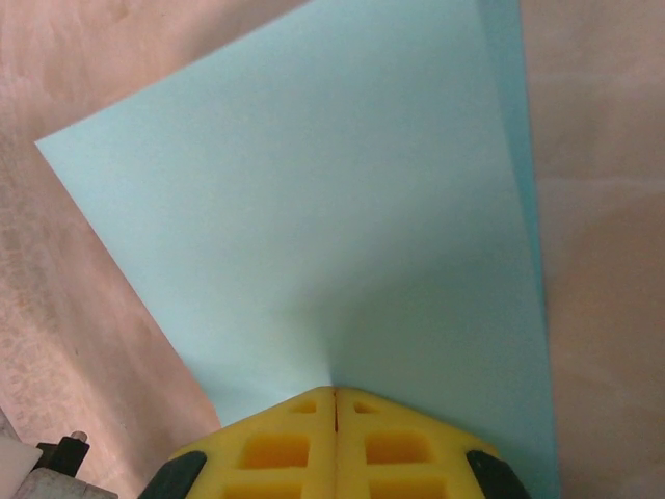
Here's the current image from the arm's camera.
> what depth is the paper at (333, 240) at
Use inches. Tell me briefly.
The paper at (333, 240) has a depth from the camera of 3.1 inches.
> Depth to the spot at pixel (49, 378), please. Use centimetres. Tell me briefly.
The distance from the camera to the spot at pixel (49, 378) is 28.5 centimetres.
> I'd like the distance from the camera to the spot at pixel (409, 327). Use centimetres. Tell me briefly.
Looking through the camera, the spot at pixel (409, 327) is about 7.4 centimetres away.
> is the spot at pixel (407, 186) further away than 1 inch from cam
yes
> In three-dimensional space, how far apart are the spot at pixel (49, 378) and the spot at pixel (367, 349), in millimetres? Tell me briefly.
Straight-line distance, the spot at pixel (49, 378) to the spot at pixel (367, 349): 298 millimetres.
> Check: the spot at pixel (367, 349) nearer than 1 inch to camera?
no
